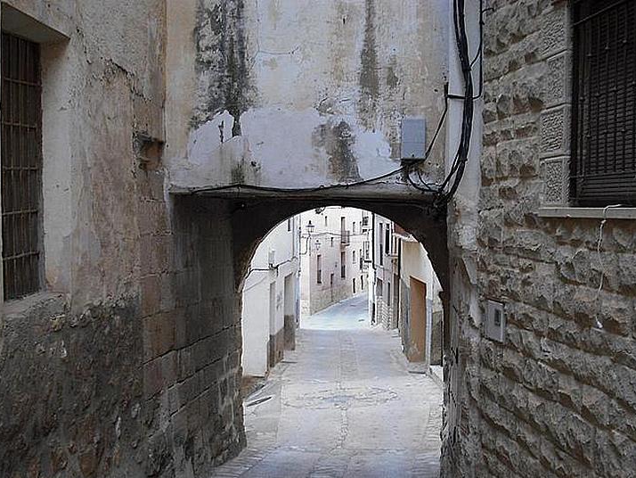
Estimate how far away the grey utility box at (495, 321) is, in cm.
529.3
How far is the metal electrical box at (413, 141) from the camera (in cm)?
637.9
